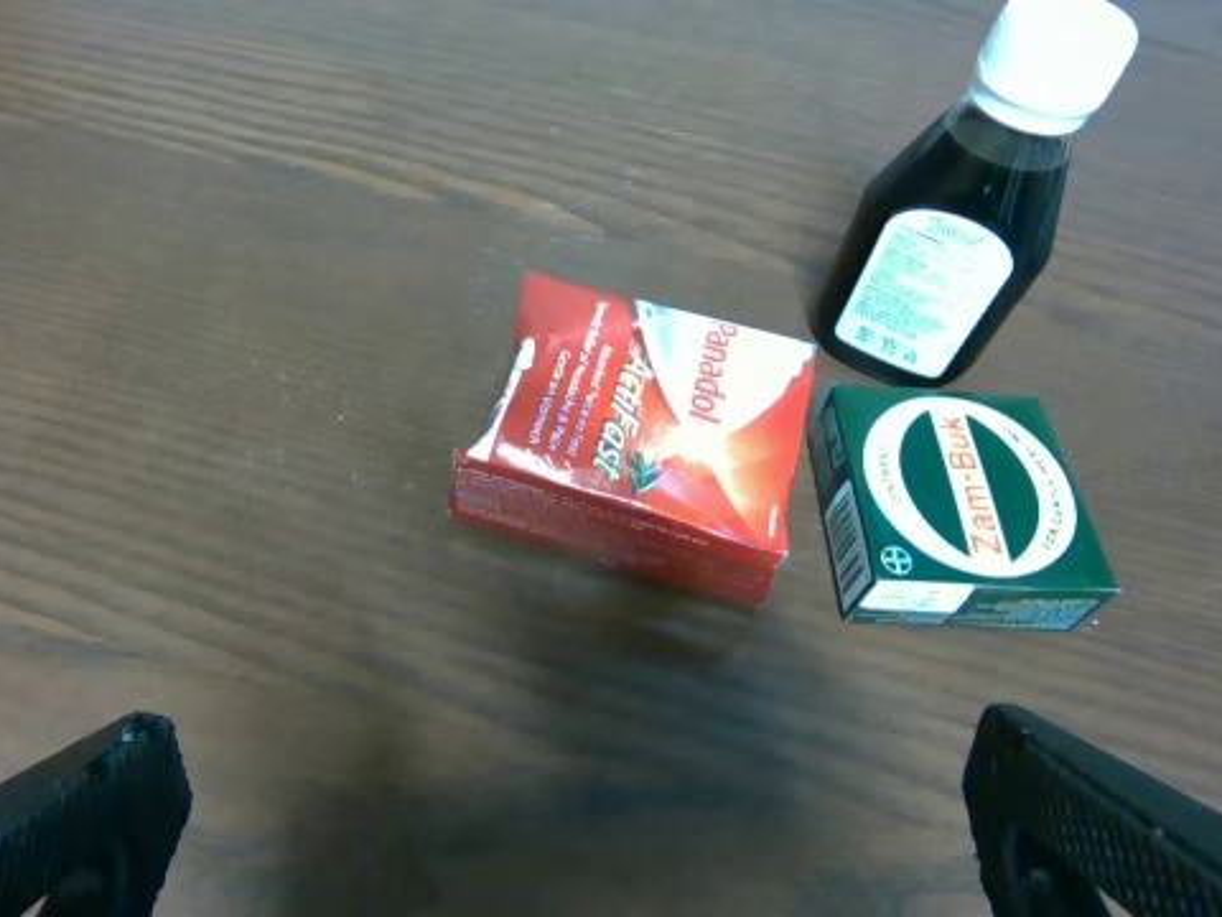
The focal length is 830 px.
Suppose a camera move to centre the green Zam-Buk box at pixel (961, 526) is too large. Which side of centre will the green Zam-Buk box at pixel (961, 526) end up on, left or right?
left

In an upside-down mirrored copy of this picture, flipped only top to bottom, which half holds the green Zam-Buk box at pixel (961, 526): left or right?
right

